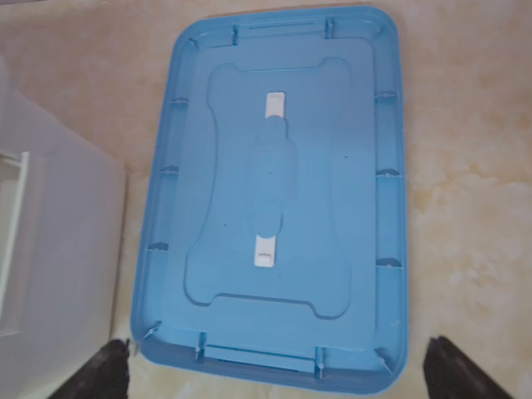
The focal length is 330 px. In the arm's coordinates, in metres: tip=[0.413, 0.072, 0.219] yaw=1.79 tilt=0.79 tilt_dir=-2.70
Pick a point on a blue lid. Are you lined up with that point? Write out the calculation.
Blue lid: at (270, 296)
Spot straight below the gripper: (322, 303)
Error right in the picture ≈ -0.047 m
Error up in the picture ≈ 0.005 m
Picture right, in the arm's axes = (cos(yaw), sin(yaw)) = (cos(1.79), sin(1.79)) = (-0.217, 0.976)
Picture up, in the arm's axes = (-sin(yaw), cos(yaw)) = (-0.976, -0.217)
Move = error right × picture right + error up × picture up = -0.047 × (-0.217, 0.976) + 0.005 × (-0.976, -0.217) = (0.005, -0.047) m
Target = tip + move = (0.413, 0.072) + (0.005, -0.047) = (0.418, 0.025) m
Length of the move = √(0.005² + (-0.047)²) = 0.047 m
Lined up (within 0.02 m)? 0.047 ≥ 0.02, so no
